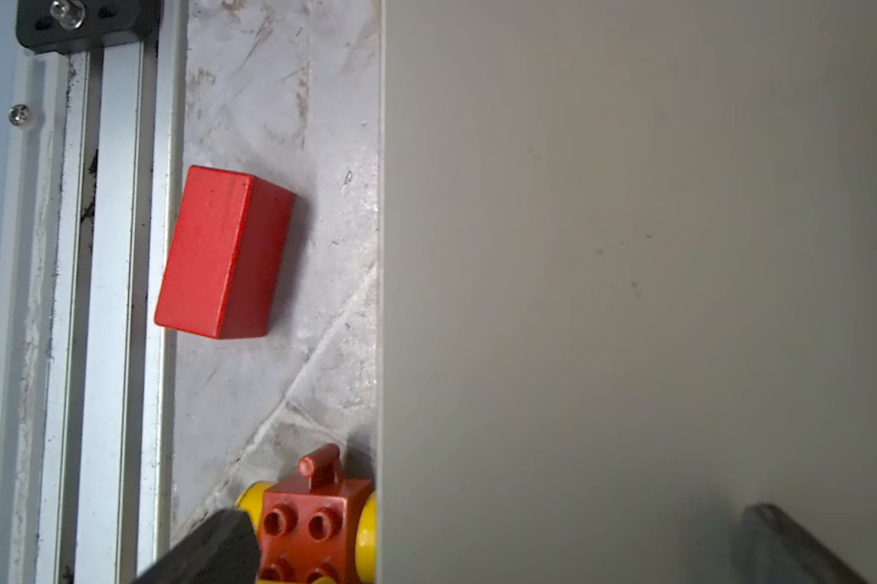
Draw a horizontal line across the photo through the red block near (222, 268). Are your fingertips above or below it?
Below.
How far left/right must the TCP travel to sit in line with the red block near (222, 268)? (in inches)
Left: 4 in.
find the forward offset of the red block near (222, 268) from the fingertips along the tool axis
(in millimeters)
101 mm.
